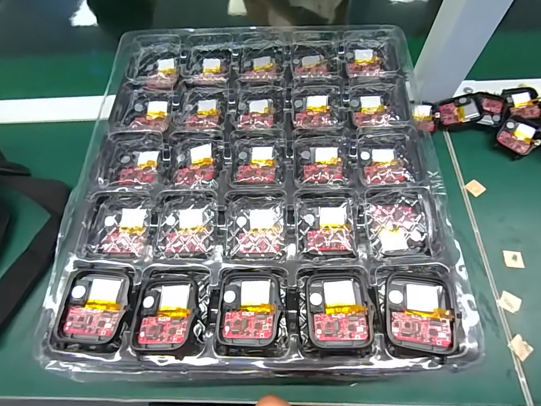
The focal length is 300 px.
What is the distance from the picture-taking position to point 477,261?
0.27 m

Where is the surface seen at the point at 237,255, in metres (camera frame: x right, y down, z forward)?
(-0.023, 0.036, 0.208)

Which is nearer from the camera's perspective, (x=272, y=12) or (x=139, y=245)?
(x=139, y=245)

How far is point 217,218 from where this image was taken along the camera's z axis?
219mm

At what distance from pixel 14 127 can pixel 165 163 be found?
363mm

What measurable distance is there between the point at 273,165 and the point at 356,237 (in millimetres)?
85

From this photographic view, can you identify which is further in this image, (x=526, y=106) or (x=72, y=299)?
(x=526, y=106)

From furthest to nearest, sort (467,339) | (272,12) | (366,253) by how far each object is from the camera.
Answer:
(272,12), (366,253), (467,339)

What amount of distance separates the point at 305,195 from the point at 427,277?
9.5 centimetres

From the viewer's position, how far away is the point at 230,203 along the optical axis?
0.733 ft

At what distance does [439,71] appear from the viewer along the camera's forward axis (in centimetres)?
31.6

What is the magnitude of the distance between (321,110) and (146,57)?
0.573 feet

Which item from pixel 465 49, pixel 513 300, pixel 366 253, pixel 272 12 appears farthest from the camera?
pixel 272 12

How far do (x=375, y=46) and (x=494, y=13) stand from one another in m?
0.10

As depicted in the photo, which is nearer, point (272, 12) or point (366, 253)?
point (366, 253)

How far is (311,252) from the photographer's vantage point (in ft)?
0.68

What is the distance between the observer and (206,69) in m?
0.30

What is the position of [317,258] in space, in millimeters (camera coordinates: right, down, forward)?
(32, 37, 203)

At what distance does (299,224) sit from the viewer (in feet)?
0.70

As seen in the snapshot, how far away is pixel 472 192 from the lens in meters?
0.30

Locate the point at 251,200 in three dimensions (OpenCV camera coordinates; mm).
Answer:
(-14, -2, 222)

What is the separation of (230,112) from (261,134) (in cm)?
3.5

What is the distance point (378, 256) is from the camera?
0.667ft
